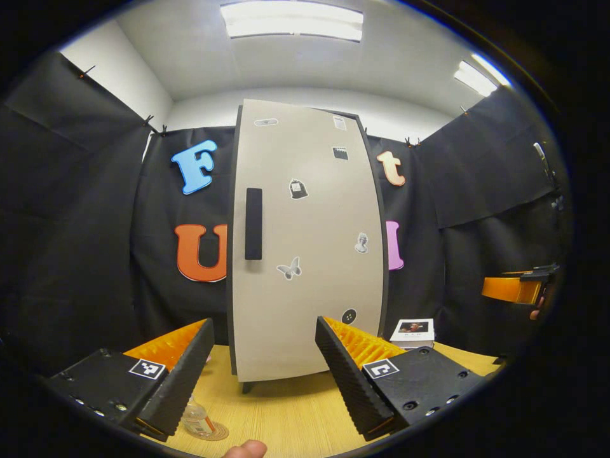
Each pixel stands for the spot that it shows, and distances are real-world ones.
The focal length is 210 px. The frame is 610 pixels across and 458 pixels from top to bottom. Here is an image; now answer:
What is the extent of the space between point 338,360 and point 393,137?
1675 mm

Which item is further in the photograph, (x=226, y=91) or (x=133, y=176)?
(x=226, y=91)

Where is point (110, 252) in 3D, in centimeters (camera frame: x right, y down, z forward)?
(-80.5, 11.6, 55.8)

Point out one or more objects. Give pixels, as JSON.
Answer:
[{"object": "table", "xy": [284, 414]}, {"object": "dark vertical handle", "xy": [253, 224]}]

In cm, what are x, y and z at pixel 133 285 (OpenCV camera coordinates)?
(-77.3, 30.2, 65.6)

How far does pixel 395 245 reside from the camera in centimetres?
101.4

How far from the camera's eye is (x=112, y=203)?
1.905ft

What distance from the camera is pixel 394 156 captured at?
1159 mm

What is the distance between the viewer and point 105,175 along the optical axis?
0.524 m

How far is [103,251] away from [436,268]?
1.670 metres

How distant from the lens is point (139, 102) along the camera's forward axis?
88.7 cm

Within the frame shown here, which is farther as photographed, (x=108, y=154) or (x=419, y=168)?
(x=419, y=168)

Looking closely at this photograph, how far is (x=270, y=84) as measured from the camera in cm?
150.0

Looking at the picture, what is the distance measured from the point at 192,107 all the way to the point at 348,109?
1414 millimetres

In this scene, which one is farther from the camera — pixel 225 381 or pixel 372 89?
pixel 372 89

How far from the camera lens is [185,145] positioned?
0.898 meters

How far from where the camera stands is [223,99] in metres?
1.428

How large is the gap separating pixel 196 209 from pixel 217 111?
1237 millimetres
